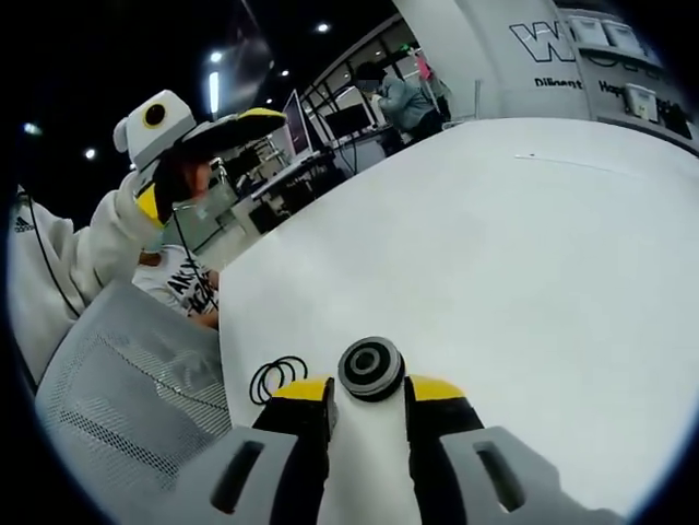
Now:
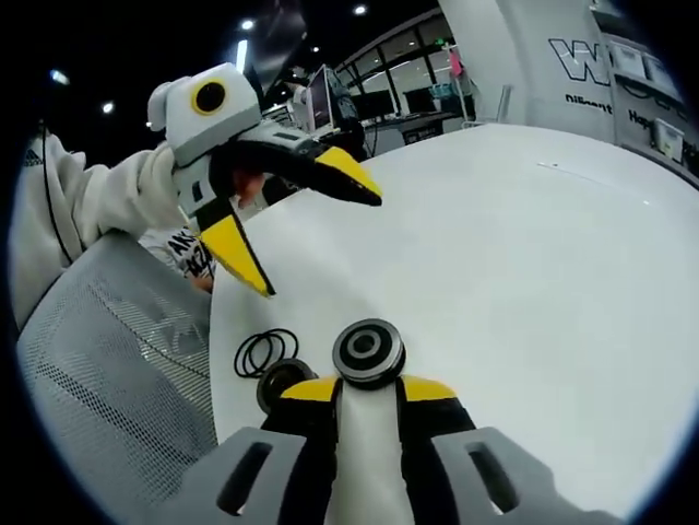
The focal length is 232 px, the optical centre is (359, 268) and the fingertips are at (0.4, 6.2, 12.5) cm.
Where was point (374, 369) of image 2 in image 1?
[376, 382]
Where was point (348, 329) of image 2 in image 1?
[350, 348]
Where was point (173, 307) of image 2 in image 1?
[181, 346]
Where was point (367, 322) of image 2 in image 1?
[367, 340]
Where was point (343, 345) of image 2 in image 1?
[346, 363]
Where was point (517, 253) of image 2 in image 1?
[502, 251]
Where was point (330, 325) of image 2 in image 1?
[333, 346]
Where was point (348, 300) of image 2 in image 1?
[347, 319]
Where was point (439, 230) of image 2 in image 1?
[425, 238]
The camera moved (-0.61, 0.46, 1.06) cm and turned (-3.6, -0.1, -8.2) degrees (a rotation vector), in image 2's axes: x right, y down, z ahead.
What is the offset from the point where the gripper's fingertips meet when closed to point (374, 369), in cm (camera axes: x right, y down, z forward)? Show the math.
In image 1: (376, 382)
Lens distortion: small
With the camera's turn undone = (376, 382) rotated by (3.6, 0.1, 8.2) degrees = (361, 366)
Disparity in x = 361 − 374 = -13 px
Pixels from centre = 361 − 359 = 2 px
Depth = (focal length × move right − pixels from centre × move ahead) / disparity = (232 × (-0.61) − 2 × 1.06) / (-13) = (-141.52 − 2.12) / (-13) = -143.64 / (-13) = 11.0 cm
Right of the camera ≈ 0.8 cm
Down from the camera ≈ 5.2 cm
Offset = (right, down, depth) − fingertips = (0.8, 5.2, 11.0) − (0.4, 6.2, 12.5) = (0.4, -1.0, -1.5) cm
Between the fingers? maybe
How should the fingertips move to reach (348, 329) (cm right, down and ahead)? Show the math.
In image 1: (350, 348)
Lens distortion: small
With the camera's turn undone = (350, 348) rotated by (3.6, 0.1, 8.2) degrees = (340, 330)
Disparity in x = 340 − 348 = -8 px, too small to triangulate
Estimated depth ≈ 14.1 cm
Right of the camera = (x − centre x) × depth / focal length = (348 − 359) × 14.1 / 232 = -0.7 cm
Down from the camera = (y − centre y) × depth / focal length = (329 − 268) × 14.1 / 232 = 3.7 cm
Offset = (right, down, depth) − fingertips = (-0.7, 3.7, 14.1) − (0.4, 6.2, 12.5) = (-1.1, -2.5, 1.6) cm
Between the fingers? no
